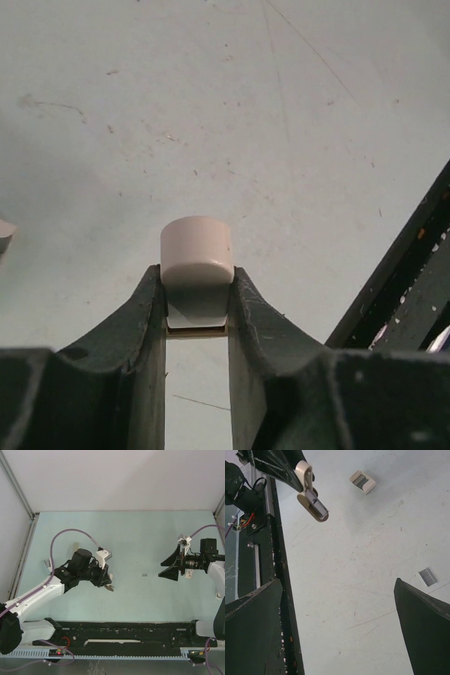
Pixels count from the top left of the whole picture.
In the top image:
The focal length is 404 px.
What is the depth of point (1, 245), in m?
0.236
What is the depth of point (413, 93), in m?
0.333
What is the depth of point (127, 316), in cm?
9.4
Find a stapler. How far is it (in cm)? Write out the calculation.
Location: (197, 245)
Opposite edges: (161, 278), (233, 274)
Size in pixels = sqrt((233 - 161)^2 + (278 - 274)^2) = 72 px
Actual size ≈ 2.2 cm
Depth = focal length * actual size / size in pixels = 404 * 2.2 / 72 = 12.3 cm
